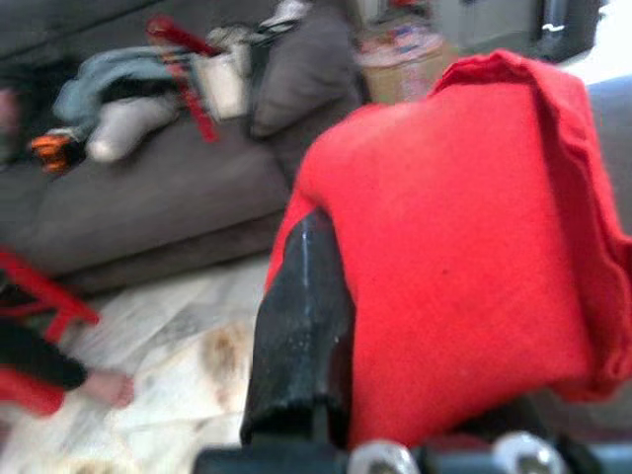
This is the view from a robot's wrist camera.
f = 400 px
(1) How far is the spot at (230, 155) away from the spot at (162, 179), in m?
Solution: 0.18 m
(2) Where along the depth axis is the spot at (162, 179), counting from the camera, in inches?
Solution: 38 in
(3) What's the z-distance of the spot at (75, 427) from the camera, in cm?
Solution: 100 cm
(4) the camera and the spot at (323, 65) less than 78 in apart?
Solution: yes
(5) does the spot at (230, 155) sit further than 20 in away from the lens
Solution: yes
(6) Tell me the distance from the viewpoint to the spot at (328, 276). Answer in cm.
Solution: 6 cm
